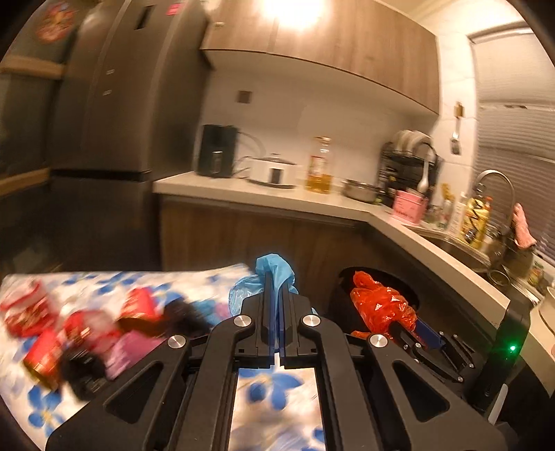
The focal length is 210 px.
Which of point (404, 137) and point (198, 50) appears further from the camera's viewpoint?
point (404, 137)

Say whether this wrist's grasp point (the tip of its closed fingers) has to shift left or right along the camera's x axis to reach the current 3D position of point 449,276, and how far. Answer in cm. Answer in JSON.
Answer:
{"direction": "right", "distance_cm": 45.2}

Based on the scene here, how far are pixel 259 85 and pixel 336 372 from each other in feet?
4.99

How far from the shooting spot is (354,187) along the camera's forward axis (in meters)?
1.25

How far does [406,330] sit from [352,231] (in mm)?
843

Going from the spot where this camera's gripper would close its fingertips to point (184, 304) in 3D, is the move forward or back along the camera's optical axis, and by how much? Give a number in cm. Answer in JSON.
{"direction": "forward", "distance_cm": 14.7}

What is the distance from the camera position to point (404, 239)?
64.1cm

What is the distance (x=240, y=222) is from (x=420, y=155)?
113.3cm

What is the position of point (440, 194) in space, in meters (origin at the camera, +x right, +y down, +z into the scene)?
(1.019, -0.200, 1.038)

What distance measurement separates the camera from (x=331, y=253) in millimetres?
998

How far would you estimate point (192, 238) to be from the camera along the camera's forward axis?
3.024 feet

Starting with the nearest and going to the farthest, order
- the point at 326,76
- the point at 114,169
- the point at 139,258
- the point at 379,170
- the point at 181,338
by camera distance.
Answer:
the point at 181,338 → the point at 114,169 → the point at 139,258 → the point at 326,76 → the point at 379,170

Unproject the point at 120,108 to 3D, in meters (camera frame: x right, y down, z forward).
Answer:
(-0.620, -0.473, 0.583)

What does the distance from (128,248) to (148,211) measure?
192mm

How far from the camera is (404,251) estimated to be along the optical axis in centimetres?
66.7

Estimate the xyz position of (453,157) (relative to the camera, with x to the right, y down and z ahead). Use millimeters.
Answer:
(1068, -416, 906)

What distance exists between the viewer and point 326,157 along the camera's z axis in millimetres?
1178

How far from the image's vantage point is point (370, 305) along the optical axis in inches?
8.36

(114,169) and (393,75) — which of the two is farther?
(393,75)

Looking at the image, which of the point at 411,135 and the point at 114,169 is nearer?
the point at 114,169

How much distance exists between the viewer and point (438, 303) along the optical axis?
455 mm

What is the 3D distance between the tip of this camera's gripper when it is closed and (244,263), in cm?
87.1

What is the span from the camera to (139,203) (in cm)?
72.1

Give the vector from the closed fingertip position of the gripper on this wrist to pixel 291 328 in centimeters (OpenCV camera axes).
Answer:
(0.6, 0.6, -5.1)

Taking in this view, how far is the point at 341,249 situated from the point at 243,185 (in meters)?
0.57

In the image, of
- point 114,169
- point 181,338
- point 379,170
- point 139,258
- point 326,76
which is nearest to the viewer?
point 181,338

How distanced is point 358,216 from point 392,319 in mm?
790
